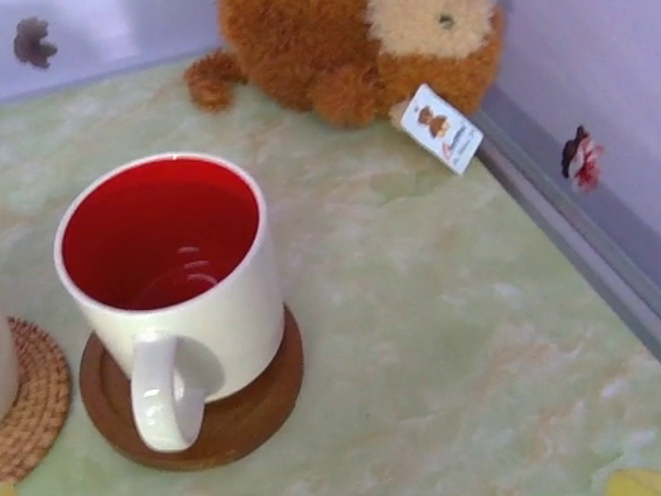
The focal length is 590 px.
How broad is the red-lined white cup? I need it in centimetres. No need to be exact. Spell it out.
Eight centimetres
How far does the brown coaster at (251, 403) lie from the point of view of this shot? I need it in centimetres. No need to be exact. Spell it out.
Twenty-seven centimetres
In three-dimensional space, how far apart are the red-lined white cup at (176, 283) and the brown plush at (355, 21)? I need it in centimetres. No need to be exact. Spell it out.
Twenty centimetres
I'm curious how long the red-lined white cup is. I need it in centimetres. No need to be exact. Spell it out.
Eleven centimetres
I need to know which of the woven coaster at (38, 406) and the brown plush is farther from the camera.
The brown plush
